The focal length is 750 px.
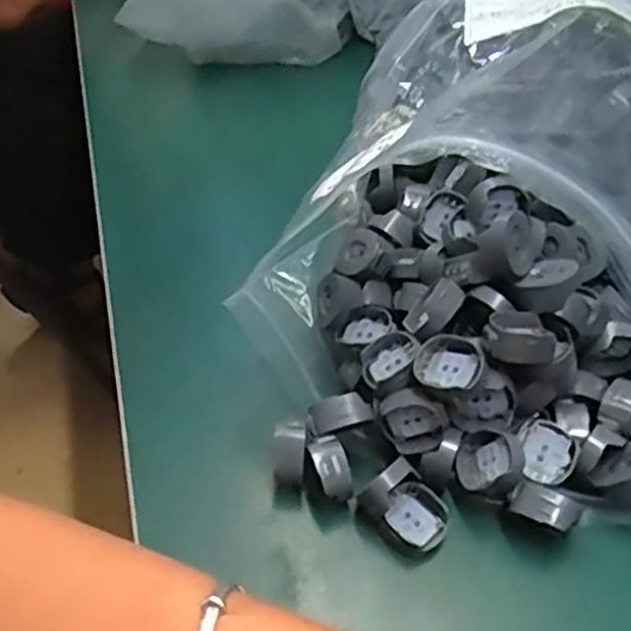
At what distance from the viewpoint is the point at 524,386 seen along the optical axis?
13.17 inches

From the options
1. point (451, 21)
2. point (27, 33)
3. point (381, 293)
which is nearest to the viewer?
point (381, 293)

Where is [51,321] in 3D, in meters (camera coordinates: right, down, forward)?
(-0.475, 0.010, 1.329)

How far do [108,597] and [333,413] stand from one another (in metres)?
0.124

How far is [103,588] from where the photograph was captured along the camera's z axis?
0.818 feet

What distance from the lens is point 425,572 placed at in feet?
1.056

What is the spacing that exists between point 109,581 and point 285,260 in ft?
0.572

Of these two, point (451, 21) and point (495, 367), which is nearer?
point (495, 367)

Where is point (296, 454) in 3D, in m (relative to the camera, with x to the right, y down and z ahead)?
(-0.009, 0.061, 0.330)

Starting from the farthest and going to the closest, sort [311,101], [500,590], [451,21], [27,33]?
[27,33]
[311,101]
[451,21]
[500,590]

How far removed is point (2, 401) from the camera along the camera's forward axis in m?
1.465

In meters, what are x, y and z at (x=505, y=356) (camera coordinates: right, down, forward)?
(0.079, 0.017, 0.319)

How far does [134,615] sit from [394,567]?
12.2 cm

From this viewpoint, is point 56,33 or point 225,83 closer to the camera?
point 225,83

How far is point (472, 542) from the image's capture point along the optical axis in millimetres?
330

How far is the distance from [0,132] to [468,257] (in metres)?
0.840

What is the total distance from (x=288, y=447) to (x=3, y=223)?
3.134 ft

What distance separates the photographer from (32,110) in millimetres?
977

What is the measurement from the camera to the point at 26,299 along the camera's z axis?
132.8 cm

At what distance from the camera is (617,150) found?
0.389 metres

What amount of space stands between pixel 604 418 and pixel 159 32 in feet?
1.552

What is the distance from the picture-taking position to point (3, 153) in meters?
1.027

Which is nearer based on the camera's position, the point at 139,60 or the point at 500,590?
the point at 500,590
